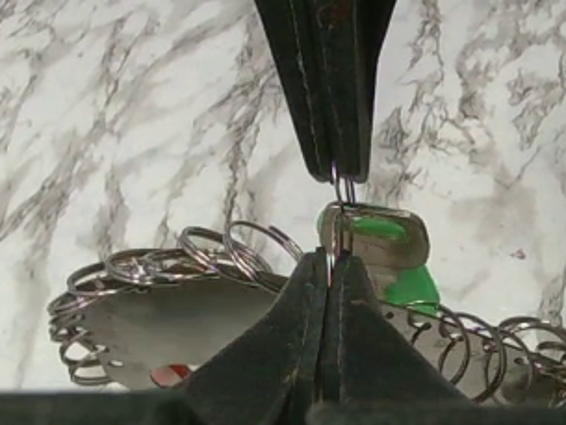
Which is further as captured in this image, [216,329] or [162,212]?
[162,212]

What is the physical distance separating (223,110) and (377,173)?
0.506 feet

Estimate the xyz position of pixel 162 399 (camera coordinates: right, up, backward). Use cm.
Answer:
(-0.6, -1.0, -4.0)

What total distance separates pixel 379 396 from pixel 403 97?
453mm

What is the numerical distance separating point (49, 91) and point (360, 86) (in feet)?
1.900

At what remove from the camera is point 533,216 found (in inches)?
16.34

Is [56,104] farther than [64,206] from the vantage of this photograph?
Yes

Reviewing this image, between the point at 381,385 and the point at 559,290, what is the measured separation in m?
0.330

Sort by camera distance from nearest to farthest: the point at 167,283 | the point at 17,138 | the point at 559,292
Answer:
the point at 167,283 < the point at 559,292 < the point at 17,138

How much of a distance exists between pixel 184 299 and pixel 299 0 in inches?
2.80

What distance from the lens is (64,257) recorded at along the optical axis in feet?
1.745

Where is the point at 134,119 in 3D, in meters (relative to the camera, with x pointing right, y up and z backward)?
(-0.119, 0.076, -0.605)

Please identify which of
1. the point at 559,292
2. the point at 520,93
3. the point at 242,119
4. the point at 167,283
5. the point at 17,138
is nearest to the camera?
the point at 167,283

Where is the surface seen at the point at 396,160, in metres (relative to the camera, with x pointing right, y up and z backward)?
(0.076, 0.035, -0.479)

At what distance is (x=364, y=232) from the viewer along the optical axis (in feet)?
0.522

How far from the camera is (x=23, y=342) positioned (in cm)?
49.5

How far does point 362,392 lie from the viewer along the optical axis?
3.17 inches

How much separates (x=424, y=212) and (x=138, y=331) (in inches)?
11.58

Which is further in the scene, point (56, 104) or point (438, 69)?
point (56, 104)

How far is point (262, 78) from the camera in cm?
58.3

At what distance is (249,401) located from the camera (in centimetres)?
7.8

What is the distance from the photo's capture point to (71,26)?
73.6cm

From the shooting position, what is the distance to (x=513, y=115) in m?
0.468
